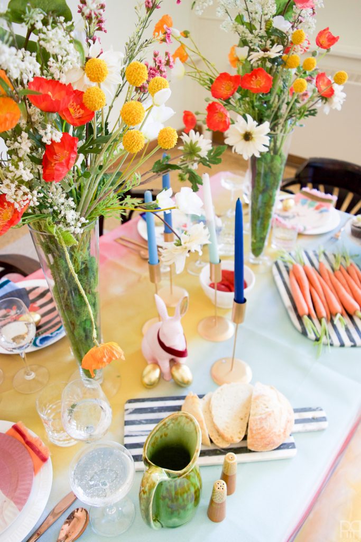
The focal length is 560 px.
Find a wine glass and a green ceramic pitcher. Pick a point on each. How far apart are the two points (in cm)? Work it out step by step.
Wine glass: at (105, 486), depth ≈ 92.1 cm
Green ceramic pitcher: at (172, 472), depth ≈ 85.2 cm
Difference in the image plane ≈ 12.1 cm
Depth difference = 92.1 − 85.2 = 6.9 cm
Distance = √(difference in the image plane² + depth difference²) = √(12.1² + 6.9²) = 13.9 cm
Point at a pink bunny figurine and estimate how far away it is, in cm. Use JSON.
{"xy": [166, 338], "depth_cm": 110.3}
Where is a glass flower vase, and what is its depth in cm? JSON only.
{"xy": [71, 288], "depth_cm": 100.3}
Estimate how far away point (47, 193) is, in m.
0.879
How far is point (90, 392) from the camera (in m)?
1.035
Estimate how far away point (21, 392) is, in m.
1.149
